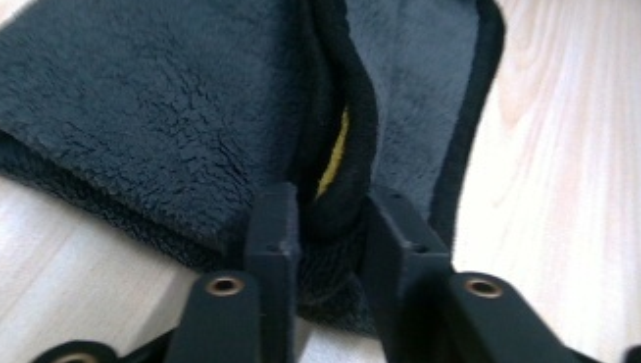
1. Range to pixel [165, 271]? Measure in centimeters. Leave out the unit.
11.8
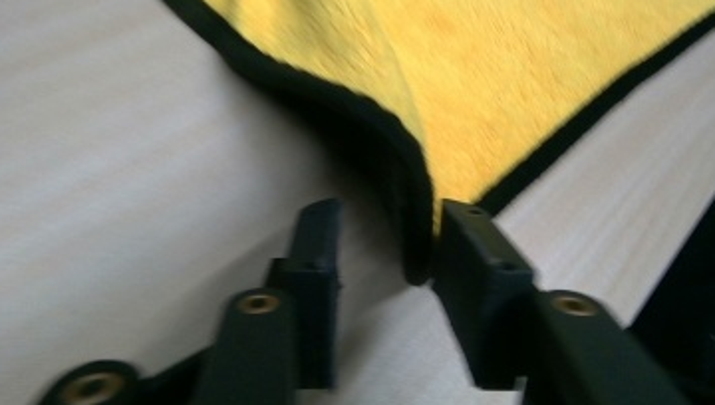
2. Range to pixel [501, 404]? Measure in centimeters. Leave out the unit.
12.7
